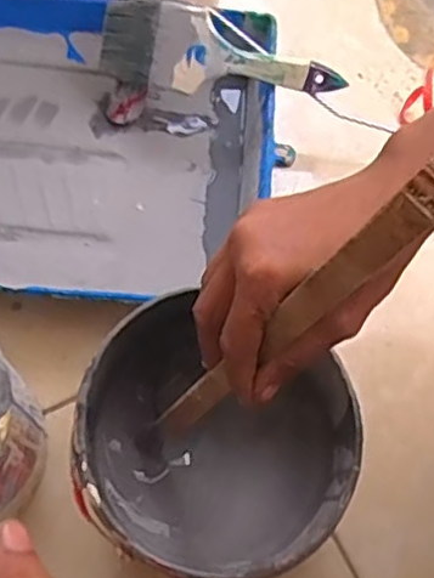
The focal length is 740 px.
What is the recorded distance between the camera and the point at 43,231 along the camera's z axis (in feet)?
2.160

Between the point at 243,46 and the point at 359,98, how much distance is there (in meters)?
0.148

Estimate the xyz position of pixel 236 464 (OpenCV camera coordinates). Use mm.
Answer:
(14, 129, 541)

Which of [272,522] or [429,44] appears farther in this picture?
[429,44]

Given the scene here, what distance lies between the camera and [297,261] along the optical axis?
334mm

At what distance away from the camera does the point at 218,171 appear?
0.718 m

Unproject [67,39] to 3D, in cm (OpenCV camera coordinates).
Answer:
(-14.6, -24.3, 72.1)

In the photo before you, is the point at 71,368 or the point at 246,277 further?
the point at 71,368

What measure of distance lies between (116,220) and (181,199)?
2.68 inches

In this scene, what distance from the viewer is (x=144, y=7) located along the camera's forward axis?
62.7 cm

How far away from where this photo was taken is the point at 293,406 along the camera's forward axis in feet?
1.772

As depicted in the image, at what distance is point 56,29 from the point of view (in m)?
0.719

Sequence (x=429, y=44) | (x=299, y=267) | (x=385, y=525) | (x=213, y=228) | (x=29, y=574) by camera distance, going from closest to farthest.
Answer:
(x=29, y=574) < (x=299, y=267) < (x=385, y=525) < (x=213, y=228) < (x=429, y=44)

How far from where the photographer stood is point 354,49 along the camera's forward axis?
0.779 metres

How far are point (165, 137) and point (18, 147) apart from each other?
14.1 centimetres

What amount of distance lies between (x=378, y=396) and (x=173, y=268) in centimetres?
21.5

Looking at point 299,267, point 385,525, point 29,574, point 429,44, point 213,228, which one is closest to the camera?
point 29,574

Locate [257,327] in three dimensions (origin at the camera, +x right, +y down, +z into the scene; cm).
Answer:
(1.9, 1.8, 34.9)

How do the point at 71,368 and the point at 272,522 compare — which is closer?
the point at 272,522

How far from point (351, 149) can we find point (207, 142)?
14.5cm

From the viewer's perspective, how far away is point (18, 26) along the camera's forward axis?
71.6 cm

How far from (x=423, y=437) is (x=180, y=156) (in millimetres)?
343

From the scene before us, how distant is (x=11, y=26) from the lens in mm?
717
